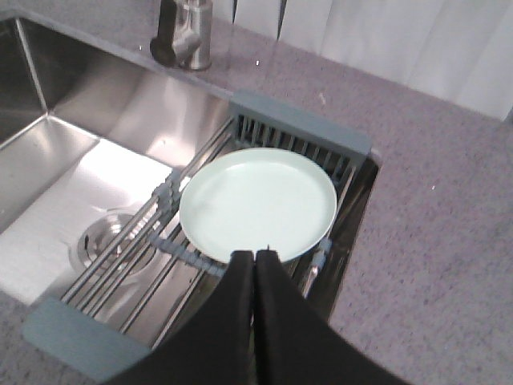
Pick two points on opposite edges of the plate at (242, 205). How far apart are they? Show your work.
True size ≈ 17.4 cm
Opposite edges: (179, 207), (335, 203)
Size in the image = √((335 − 179)² + (207 − 203)²) = 156 px
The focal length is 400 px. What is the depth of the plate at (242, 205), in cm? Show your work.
Depth = focal length × true size ÷ size in the image = 400 × 17.4 ÷ 156 = 44.6 cm
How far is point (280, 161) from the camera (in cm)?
51.6
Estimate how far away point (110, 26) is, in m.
0.622
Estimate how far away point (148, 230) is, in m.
0.414
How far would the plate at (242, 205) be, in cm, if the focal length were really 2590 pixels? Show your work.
Depth = focal length × true size ÷ size in the image = 2590 × 17.4 ÷ 156 = 288.9 cm
